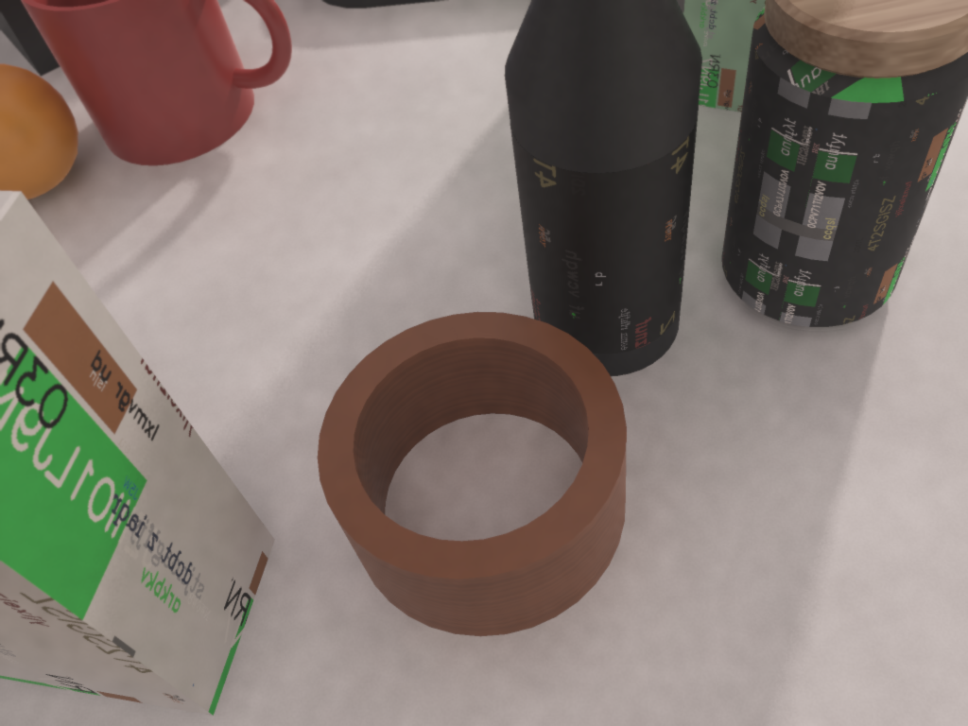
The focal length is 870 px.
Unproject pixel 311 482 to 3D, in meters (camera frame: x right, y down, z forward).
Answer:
(-0.066, 0.046, 0.331)

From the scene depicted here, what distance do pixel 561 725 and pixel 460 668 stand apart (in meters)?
0.037

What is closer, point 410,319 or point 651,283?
point 651,283

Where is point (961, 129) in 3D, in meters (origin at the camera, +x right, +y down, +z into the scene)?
(0.220, -0.108, 0.401)

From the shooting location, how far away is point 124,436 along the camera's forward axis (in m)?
0.224

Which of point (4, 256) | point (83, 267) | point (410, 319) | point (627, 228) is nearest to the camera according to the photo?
point (4, 256)

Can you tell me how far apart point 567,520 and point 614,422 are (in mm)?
37

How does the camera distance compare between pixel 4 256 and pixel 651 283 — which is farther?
pixel 651 283

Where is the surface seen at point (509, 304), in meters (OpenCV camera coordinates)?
(0.011, -0.025, 0.372)

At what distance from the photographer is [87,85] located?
1.390 feet

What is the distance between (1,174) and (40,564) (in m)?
0.291

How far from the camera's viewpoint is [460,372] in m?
0.317

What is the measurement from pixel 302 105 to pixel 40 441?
322 millimetres

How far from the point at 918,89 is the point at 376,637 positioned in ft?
0.785

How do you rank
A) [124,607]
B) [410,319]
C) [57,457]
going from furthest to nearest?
[410,319]
[124,607]
[57,457]

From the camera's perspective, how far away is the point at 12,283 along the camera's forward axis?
18.2 centimetres

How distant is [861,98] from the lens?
0.837ft

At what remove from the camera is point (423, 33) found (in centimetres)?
50.2

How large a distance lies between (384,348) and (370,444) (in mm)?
34

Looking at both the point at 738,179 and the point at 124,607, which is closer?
the point at 124,607

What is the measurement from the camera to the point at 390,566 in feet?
0.843

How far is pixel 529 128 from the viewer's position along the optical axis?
26.0cm

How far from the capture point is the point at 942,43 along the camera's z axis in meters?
0.243
